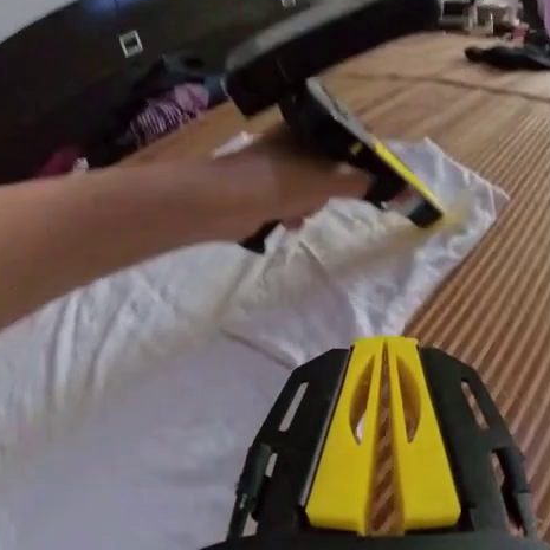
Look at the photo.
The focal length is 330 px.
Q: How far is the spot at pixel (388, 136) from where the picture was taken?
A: The depth is 0.577 meters.
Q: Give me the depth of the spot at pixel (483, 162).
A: About 0.432 meters from the camera.
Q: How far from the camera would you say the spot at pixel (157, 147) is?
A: Looks like 1.011 meters.
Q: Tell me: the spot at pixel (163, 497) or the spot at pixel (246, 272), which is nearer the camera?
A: Looks like the spot at pixel (163, 497).
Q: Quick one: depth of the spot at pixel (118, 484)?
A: Its depth is about 0.277 meters.
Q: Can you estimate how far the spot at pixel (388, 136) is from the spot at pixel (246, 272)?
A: I'd say 0.388 meters.
